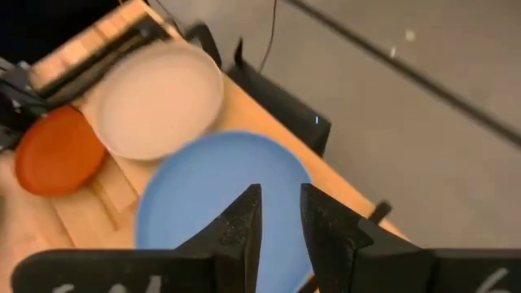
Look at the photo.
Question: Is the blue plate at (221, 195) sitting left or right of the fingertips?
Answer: left

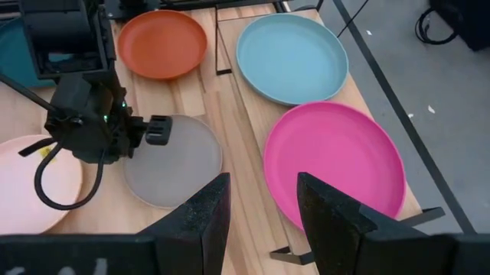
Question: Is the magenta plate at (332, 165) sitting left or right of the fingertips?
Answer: right

